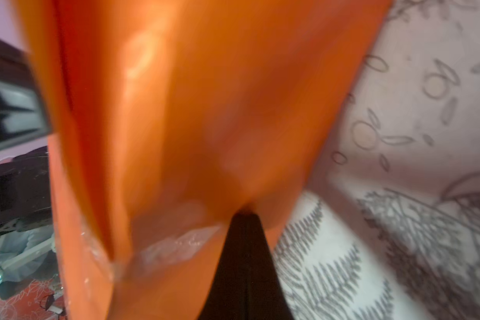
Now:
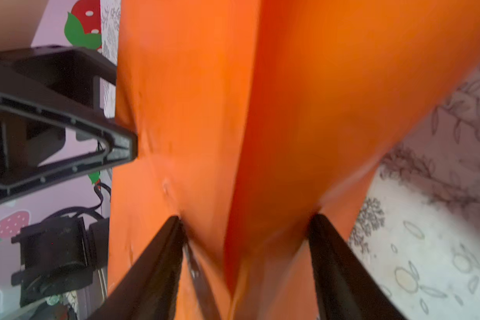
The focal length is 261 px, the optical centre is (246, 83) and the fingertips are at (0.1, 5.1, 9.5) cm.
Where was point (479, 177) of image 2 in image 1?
out of view
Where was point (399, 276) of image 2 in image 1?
[357, 132]
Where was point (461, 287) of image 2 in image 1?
[431, 121]
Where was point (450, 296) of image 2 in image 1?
[417, 138]
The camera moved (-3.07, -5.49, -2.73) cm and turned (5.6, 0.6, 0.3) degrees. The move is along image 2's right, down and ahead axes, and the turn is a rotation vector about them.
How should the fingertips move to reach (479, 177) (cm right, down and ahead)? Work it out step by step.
In image 1: out of view, so can't triangulate
Estimated depth ≈ 9.1 cm
Right of the camera ≈ 8.1 cm
Down from the camera ≈ 3.0 cm
From the fingertips = (right, down, depth) - fingertips = (8.1, 3.0, 9.1) - (0.1, 5.1, 9.5) = (8.0, -2.1, -0.4) cm
Would the fingertips close on that exact spot? no
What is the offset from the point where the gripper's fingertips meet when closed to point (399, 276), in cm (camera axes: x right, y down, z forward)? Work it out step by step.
In image 1: (357, 132)
Lens distortion: small, but non-square pixels can throw off triangulation
Estimated depth ≈ 11.4 cm
Right of the camera ≈ 6.7 cm
Down from the camera ≈ 7.9 cm
From the fingertips = (right, down, depth) - fingertips = (6.7, 7.9, 11.4) - (0.1, 5.1, 9.5) = (6.6, 2.8, 1.9) cm
Would the fingertips close on that exact spot? no
